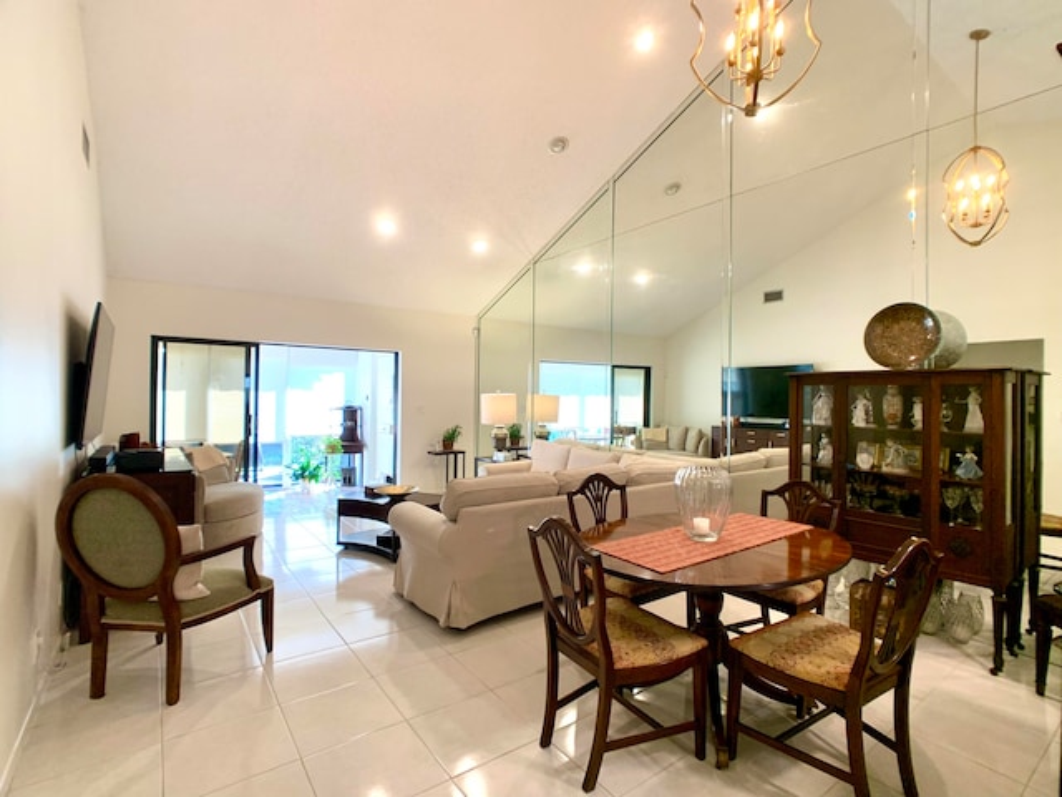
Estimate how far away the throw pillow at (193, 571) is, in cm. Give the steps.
Opposite edges: (183, 524), (192, 600)
Physical size ≈ 34.9 cm
Size in pixels = √((192 − 183)² + (600 − 524)²) = 77 px
Focal length ≈ 510 px
Depth = focal length × physical size / size in pixels = 510 × 34.9 / 77 = 231.2 cm
